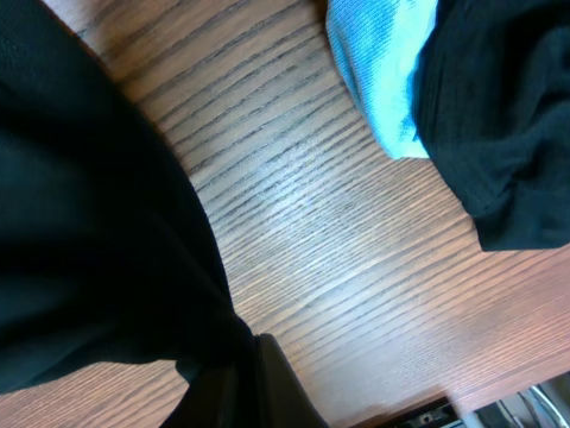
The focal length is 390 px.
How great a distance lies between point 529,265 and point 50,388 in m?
0.28

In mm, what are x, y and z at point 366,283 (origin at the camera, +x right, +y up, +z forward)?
(43, -37, 213)

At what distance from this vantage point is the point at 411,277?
0.22 meters

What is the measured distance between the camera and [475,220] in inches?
7.74

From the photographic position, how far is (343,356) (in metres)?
0.26

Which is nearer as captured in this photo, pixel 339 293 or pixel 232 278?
pixel 232 278

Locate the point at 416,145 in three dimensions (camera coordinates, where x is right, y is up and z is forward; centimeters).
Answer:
(4.7, 2.5, 14.4)

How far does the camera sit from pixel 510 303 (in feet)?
0.86

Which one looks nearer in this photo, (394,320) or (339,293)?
(339,293)

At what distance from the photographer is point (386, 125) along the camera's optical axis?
0.432 ft

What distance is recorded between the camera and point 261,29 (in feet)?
0.39

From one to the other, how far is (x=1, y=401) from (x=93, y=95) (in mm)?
198

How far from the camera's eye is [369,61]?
10.8 cm

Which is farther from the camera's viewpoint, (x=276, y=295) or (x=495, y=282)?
(x=495, y=282)

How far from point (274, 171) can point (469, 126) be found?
6.8 centimetres

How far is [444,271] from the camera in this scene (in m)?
0.22

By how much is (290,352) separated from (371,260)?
82 millimetres
